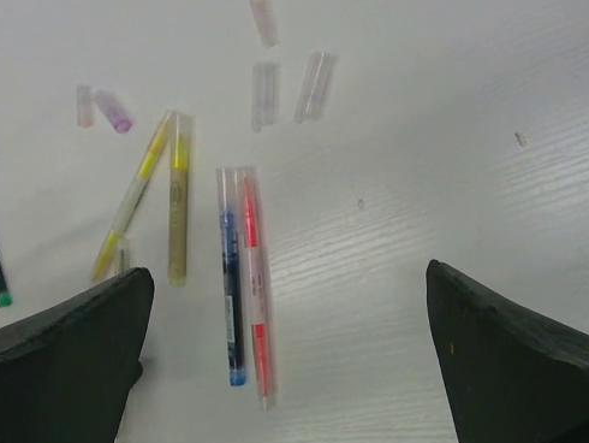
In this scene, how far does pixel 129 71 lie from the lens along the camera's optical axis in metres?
0.36

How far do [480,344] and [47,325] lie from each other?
0.300 ft

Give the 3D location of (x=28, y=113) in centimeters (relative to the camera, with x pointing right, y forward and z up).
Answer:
(-23.6, 42.0, 9.5)

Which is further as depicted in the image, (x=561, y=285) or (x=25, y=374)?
(x=561, y=285)

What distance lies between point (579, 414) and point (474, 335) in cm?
4.0

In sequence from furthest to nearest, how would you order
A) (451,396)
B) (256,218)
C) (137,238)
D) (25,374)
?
(137,238), (256,218), (451,396), (25,374)

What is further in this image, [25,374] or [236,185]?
[236,185]

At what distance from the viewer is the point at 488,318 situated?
0.10 m

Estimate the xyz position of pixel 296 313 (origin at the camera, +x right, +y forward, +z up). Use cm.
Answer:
(0.1, 29.2, -5.6)

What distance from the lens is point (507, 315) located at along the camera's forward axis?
9.8 centimetres

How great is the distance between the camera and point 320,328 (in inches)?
11.21

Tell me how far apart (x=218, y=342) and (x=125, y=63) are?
224mm

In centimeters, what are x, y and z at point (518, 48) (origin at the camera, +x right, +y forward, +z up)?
(11.6, 24.0, 8.9)

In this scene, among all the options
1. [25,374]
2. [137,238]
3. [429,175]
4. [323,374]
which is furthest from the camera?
[137,238]

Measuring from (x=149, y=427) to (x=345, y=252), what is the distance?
19.6 centimetres

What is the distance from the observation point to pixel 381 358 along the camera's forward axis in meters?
0.27

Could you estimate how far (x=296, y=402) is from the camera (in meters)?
0.29

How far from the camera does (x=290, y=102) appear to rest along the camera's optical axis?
30.0cm

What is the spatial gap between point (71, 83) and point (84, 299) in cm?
34.1

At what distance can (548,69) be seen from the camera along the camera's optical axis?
0.23 meters

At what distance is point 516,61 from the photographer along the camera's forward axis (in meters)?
0.24

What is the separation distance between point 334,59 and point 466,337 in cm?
21.7

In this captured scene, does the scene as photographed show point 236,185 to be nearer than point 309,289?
No
